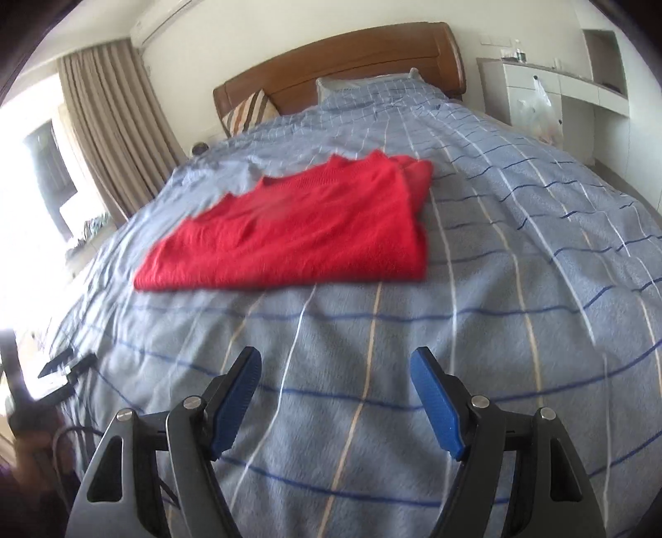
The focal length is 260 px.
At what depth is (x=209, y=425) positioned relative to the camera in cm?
6.1

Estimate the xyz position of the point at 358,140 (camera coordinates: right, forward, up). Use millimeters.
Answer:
(54, 495, 316)

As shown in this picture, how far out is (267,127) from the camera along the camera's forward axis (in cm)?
116.1

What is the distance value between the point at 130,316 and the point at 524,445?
0.376 metres

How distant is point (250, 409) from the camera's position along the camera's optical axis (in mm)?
127

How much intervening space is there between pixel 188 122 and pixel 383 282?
8.457ft

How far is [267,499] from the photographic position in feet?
0.284

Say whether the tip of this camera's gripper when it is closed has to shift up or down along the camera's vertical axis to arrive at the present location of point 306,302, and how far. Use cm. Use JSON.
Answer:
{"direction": "up", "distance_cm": 2.4}

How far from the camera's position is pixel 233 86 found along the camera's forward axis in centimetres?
139.3

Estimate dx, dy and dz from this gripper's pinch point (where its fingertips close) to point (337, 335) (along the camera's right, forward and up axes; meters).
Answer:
(0.001, 0.021, 0.006)

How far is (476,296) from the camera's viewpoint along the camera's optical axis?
0.136 meters

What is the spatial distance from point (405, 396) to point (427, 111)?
0.883 m

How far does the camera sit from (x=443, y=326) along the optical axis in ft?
0.431

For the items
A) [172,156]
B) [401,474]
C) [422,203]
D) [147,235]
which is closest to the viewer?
[401,474]

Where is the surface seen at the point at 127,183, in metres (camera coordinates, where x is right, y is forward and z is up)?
(-1.726, 1.474, 0.849)

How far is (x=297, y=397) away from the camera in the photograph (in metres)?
0.127

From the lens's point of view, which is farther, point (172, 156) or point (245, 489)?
point (172, 156)

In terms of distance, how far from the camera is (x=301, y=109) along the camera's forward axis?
145.4 cm

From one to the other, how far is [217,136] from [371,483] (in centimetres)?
245.8

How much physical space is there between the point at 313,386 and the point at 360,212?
0.144 m

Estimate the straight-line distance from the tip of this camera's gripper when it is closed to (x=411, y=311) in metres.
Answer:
0.053

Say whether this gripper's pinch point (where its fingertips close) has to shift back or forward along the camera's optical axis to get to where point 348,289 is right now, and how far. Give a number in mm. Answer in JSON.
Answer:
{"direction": "forward", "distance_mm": 46}

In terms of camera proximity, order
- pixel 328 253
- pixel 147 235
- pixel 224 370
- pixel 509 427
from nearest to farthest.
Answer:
pixel 509 427
pixel 224 370
pixel 328 253
pixel 147 235

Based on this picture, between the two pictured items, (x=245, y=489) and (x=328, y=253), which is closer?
(x=245, y=489)

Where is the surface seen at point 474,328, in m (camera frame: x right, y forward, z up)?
(0.076, 0.123, -0.024)

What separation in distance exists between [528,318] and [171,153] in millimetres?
2805

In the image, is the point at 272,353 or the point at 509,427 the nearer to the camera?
the point at 509,427
